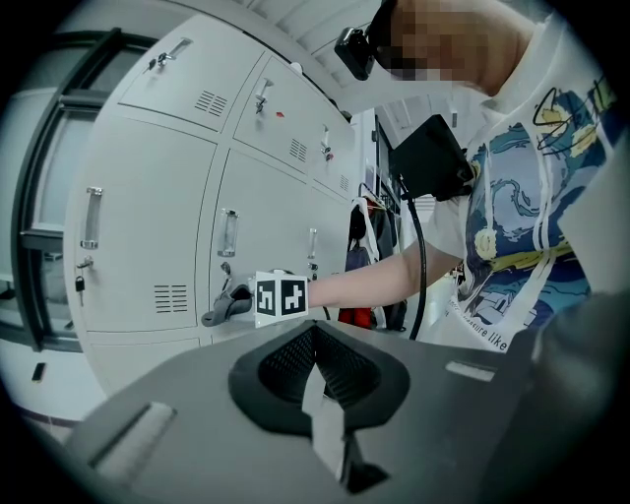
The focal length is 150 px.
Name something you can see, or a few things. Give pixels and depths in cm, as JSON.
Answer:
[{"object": "cloth", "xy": [227, 305], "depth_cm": 27.1}]

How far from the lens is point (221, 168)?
280 mm

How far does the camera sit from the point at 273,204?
393mm

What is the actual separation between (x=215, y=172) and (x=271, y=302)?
0.986 feet

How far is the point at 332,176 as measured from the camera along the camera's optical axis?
1.890 ft

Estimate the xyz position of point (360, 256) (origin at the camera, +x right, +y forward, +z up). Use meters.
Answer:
(0.348, 1.120, -0.052)

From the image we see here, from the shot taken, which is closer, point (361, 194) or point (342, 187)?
point (342, 187)

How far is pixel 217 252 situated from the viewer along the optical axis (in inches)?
11.73

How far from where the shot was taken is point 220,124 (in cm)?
25.1

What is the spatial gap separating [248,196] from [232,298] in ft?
0.80

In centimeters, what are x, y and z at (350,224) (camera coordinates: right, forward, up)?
(30.3, 125.0, 21.4)

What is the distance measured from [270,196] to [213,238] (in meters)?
0.18

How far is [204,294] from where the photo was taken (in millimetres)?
281

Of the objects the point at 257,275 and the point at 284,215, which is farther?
the point at 284,215

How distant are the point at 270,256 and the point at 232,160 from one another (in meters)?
0.26

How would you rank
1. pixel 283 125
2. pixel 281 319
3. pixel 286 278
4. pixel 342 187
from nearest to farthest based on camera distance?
1. pixel 281 319
2. pixel 286 278
3. pixel 283 125
4. pixel 342 187

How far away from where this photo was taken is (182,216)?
0.24m

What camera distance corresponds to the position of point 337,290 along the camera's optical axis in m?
0.30
